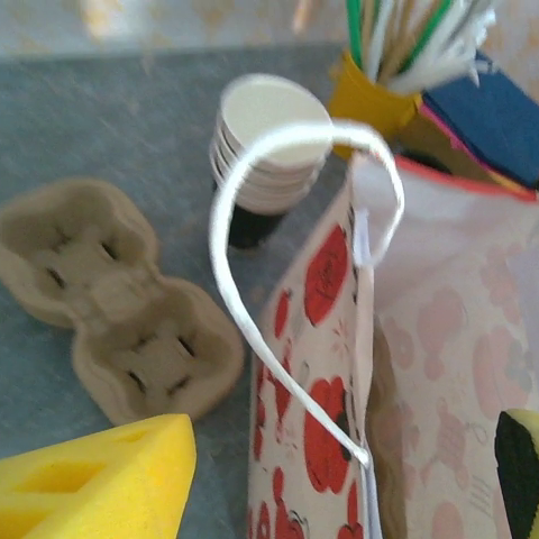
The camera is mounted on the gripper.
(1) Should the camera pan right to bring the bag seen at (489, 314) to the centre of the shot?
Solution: yes
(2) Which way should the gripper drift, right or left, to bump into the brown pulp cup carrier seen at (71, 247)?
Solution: left
